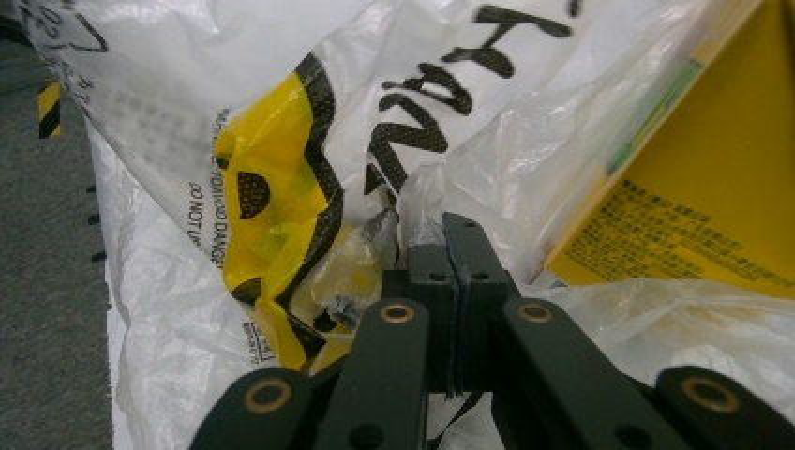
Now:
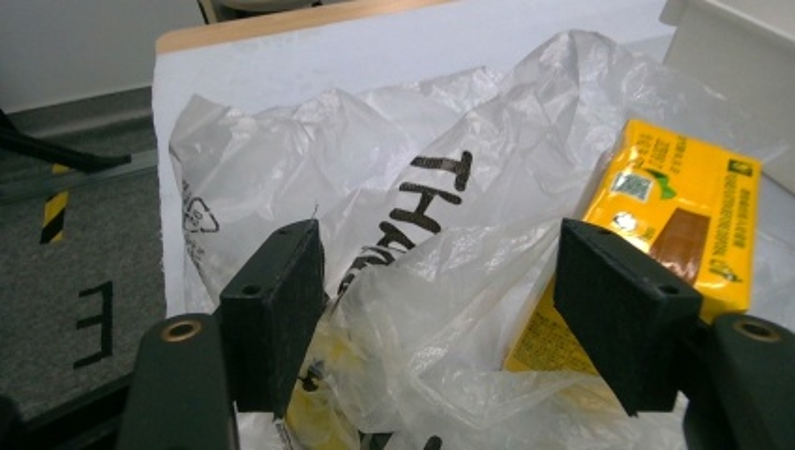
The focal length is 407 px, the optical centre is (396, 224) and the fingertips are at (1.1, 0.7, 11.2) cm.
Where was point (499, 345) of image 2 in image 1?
[538, 240]
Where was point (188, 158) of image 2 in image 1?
out of view
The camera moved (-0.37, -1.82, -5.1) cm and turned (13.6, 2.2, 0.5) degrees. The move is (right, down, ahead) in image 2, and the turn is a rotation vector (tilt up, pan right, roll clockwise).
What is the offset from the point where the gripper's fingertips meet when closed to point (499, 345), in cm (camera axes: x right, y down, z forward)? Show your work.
In image 1: (538, 240)
Lens distortion: small
Corrected for the turn = (538, 240) rotated by (-13.6, -2.2, -0.5) degrees = (526, 337)
Parallax in x = 526 - 499 = 27 px
Pixels from centre = 526 - 396 = 130 px
Depth = (focal length × move right - pixels from centre × move ahead) / parallax = (407 × (-0.37) - 130 × (-5.1)) / 27 = (-150.59 - (-663)) / 27 = 512.41 / 27 = 19.0 cm
Right of the camera = (x - centre x) × depth / focal length = (499 - 396) × 19.0 / 407 = 4.8 cm
Down from the camera = (y - centre y) × depth / focal length = (345 - 224) × 19.0 / 407 = 5.6 cm
Offset = (right, down, depth) - fingertips = (4.8, 5.6, 19.0) - (1.1, 0.7, 11.2) = (3.7, 4.9, 7.8) cm
If I closed now, would that point be between the fingertips? no
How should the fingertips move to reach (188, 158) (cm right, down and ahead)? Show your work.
In image 1: out of view, so can't triangulate
Estimated depth ≈ 17.9 cm
Right of the camera = (x - centre x) × depth / focal length = (188 - 396) × 17.9 / 407 = -9.1 cm
Down from the camera = (y - centre y) × depth / focal length = (158 - 224) × 17.9 / 407 = -2.9 cm
Offset = (right, down, depth) - fingertips = (-9.1, -2.9, 17.9) - (1.1, 0.7, 11.2) = (-10.2, -3.6, 6.7) cm
If I closed now, would that point be between the fingertips? no
